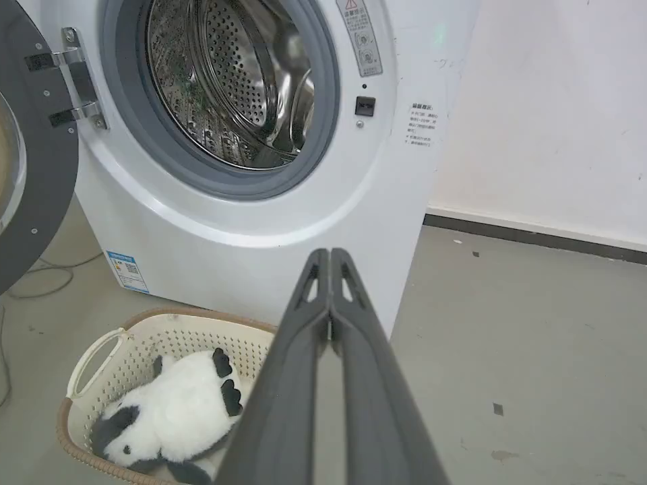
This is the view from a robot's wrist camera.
Q1. How far do you reckon the spot at pixel column 506, row 424 is from the spot at pixel column 38, row 281?
Options: 1092mm | 2281mm | 523mm | 250mm
A1. 1092mm

Q2. closest to cam between the spot at pixel column 467, row 195 and the spot at pixel column 204, row 283?
Options: the spot at pixel column 467, row 195 | the spot at pixel column 204, row 283
A2. the spot at pixel column 204, row 283

Q3. Which lies at a shorter distance from the camera: the spot at pixel column 38, row 281 or the spot at pixel column 49, row 237?
Options: the spot at pixel column 49, row 237 | the spot at pixel column 38, row 281
A3. the spot at pixel column 49, row 237

Q4. depth of the spot at pixel column 506, row 424
Options: 579mm | 1848mm | 1035mm
A4. 579mm

Q5. how far apart the spot at pixel column 197, row 216 and the spot at pixel column 467, row 195
Options: 740mm | 354mm
A5. 740mm

Q6. What is the distance between the camera and the spot at pixel column 197, row 216?
Options: 356mm | 576mm
A6. 576mm

Q7. What's the camera depth reading for the spot at pixel column 451, row 384?
Options: 310mm | 636mm
A7. 636mm

Q8. What distance is there between the spot at pixel column 204, row 283 and the spot at pixel column 451, row 384?
Options: 523mm | 1103mm | 4912mm | 2328mm
A8. 523mm

